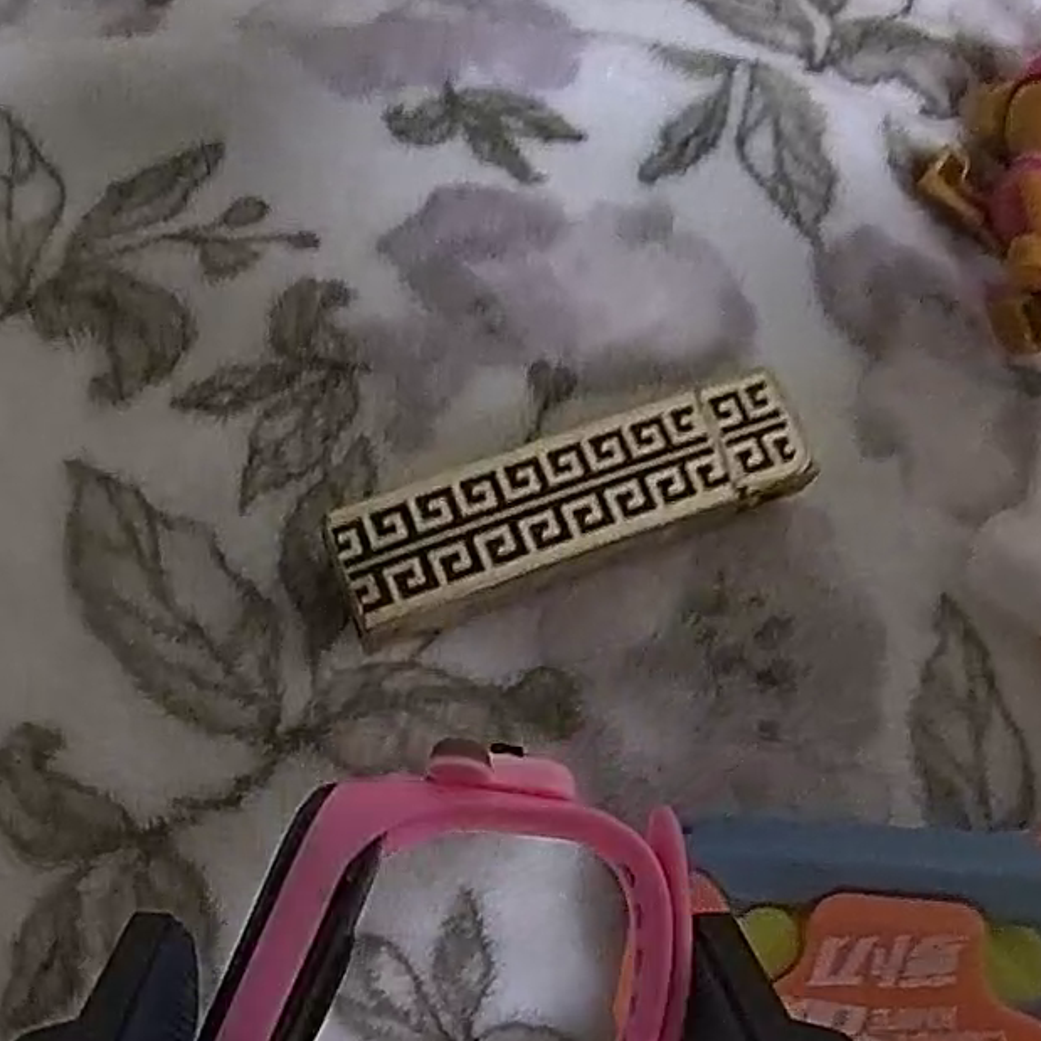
If sunlight bounced off a mirror at the patterned gold lighter and landed on the pink watch, which way in the frame would the reflected light travel, right or left?
(A) right
(B) left
B
With a gradient filter shading the upper part of the frame, which of the patterned gold lighter or the pink watch receives heavier shading?
(A) the patterned gold lighter
(B) the pink watch
A
Moving at the same steady speed straight from the camera, which could the gripper reach last, the pink watch or the patterned gold lighter?
(A) the patterned gold lighter
(B) the pink watch
A
If someone wrongly assumed the pink watch and the patterned gold lighter were equally far from the camera, would they underestimate or overestimate how big the pink watch is compared with the patterned gold lighter?
(A) overestimate
(B) underestimate
A
A vertical partition drawn in the image halfway between the pink watch and the patterned gold lighter splits the picture in two. Which part holds the patterned gold lighter: right or left?
(A) right
(B) left
A
